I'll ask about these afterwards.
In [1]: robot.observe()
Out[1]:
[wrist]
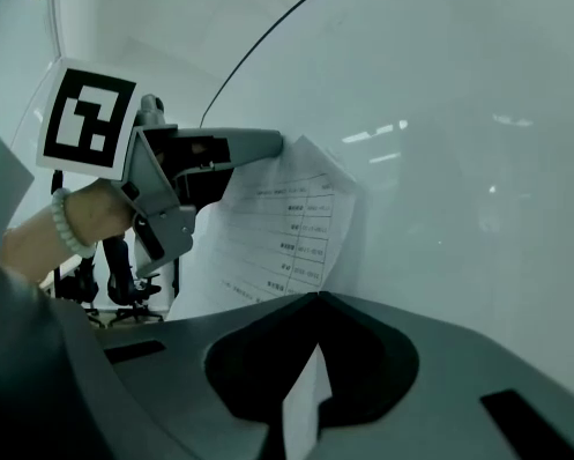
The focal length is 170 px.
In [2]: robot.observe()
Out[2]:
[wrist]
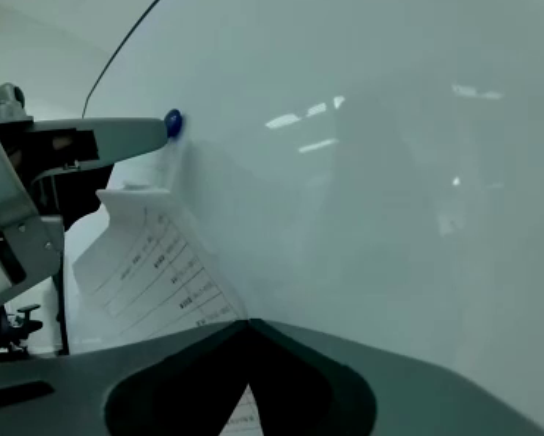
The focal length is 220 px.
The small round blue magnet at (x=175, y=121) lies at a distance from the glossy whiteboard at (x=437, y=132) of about 19.5 centimetres.
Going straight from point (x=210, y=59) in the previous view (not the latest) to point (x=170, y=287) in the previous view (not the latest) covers 325.7 centimetres.
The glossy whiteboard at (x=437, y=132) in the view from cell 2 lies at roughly 8.2 centimetres from the camera.
